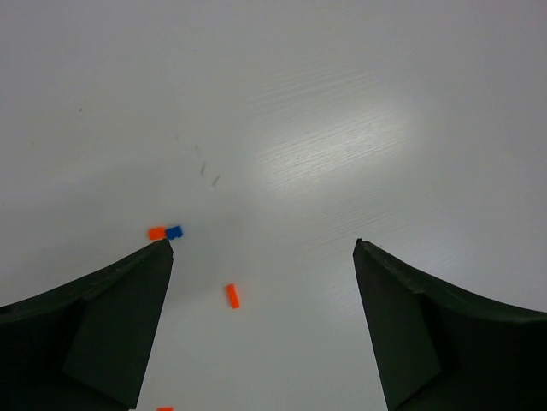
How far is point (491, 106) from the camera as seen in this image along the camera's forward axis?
385 millimetres

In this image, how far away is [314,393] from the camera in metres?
0.38

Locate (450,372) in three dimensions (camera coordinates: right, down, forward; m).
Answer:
(0.036, 0.035, 0.069)

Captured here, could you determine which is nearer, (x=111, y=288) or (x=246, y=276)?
(x=111, y=288)

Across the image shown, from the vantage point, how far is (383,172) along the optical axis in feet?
1.22

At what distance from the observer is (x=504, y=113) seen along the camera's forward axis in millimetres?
388

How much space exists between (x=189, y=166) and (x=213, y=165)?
0.078ft

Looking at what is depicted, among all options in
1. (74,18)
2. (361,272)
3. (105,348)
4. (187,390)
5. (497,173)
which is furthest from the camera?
(497,173)

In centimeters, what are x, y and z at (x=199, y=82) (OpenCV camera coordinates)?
(-7.7, -12.3, 33.3)

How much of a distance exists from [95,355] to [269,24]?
33.9cm

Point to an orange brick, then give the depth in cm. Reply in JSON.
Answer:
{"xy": [232, 295], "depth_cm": 35.4}

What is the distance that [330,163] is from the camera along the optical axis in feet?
1.18

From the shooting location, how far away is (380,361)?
114 mm

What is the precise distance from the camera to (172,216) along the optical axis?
340 mm

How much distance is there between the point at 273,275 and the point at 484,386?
0.30 meters

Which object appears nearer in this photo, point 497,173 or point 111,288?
point 111,288

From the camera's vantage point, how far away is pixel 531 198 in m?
0.40

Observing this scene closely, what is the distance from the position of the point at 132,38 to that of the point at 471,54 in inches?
14.33
